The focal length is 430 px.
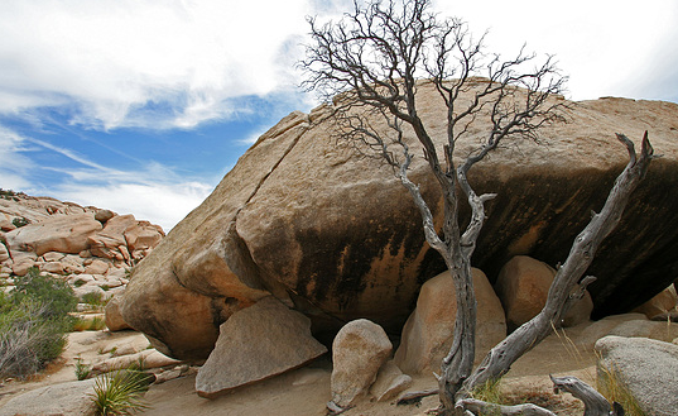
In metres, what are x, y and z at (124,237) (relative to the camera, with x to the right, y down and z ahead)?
(-15.80, 2.17, 32.47)

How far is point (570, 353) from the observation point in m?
5.12

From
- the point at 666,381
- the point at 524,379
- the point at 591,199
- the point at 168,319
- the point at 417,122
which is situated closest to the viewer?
the point at 666,381

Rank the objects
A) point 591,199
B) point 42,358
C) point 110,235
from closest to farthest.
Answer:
point 591,199 < point 42,358 < point 110,235

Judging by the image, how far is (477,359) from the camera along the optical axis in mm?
5590

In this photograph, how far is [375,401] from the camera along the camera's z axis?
18.0 feet

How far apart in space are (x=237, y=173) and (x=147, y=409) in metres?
4.52

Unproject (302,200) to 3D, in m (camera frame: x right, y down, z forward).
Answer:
(-0.53, -0.11, 6.34)

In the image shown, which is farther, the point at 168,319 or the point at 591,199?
the point at 168,319

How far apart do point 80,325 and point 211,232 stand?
1107 cm

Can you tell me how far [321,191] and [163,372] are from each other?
20.8ft

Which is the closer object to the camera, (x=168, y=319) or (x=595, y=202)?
(x=595, y=202)

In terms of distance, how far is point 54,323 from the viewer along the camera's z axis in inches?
460

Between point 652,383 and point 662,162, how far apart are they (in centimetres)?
432

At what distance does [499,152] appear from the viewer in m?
5.93

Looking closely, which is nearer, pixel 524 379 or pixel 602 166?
pixel 524 379

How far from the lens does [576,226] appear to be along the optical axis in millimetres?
6432

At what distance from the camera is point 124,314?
820 cm

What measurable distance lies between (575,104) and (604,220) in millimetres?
3833

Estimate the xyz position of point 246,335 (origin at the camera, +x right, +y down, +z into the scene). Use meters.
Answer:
(-1.53, 2.13, 7.20)

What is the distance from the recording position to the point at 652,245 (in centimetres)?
674

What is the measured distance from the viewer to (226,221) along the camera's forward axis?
7.09 m

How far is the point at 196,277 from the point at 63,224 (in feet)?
95.7
